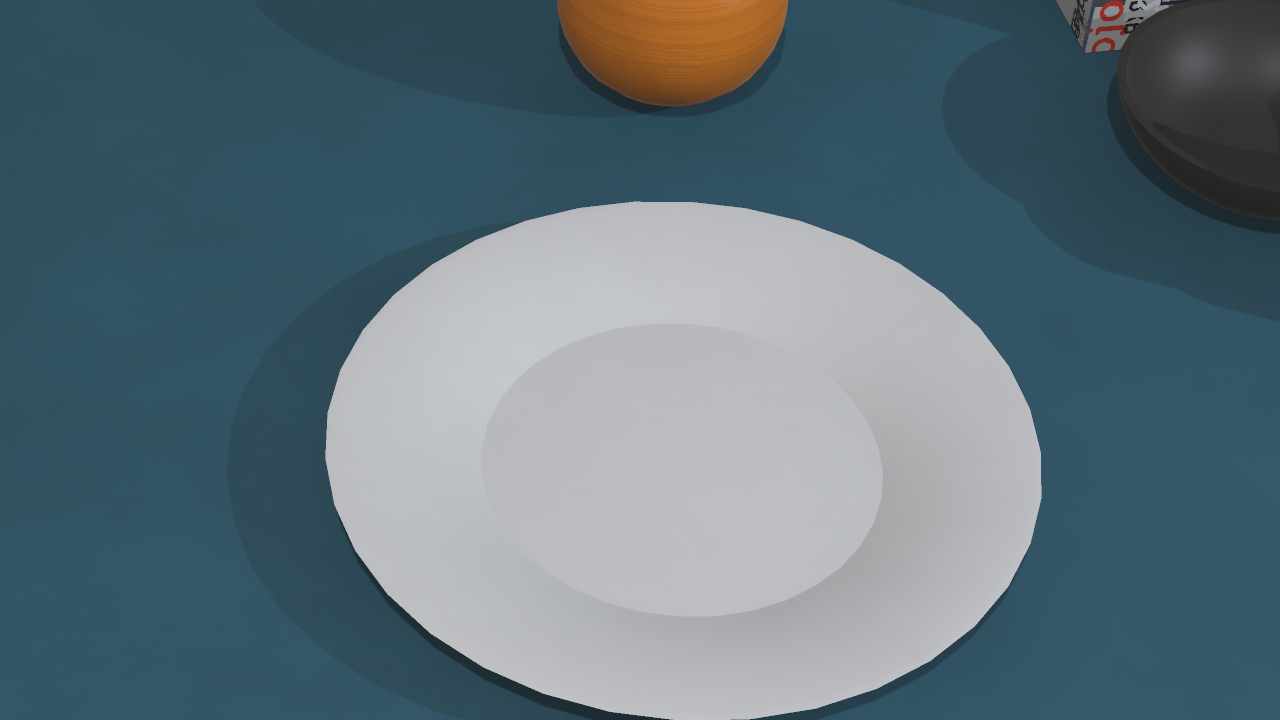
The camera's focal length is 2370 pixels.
Prompt: Need depth of the plate at <683, 460> from the camera. Give it in centimeters.
Response: 66.4

Prompt: Which one is farther, camera-wise: the surface at <641, 715> or the surface at <1179, 163>?
Response: surface at <1179, 163>

Prompt: Taking 29 centimeters as the threshold, is the surface at <914, 423> beyond it from the camera? Reply YES or NO.
Response: YES

Prompt: How far does the surface at <12, 362> lie from the point of view of this shot in centimeters?
Response: 68.4

Prompt: What depth does the camera see the surface at <689, 273> at in centimeters?
Response: 71.1

Prompt: Let me check the distance from the surface at <641, 715> to the plate at <683, 460>. Give it in centimeters.
Response: 10.0

Prompt: need distance the surface at <1179, 163> to the surface at <914, 423>
Give it in centimeters.
Response: 13.4

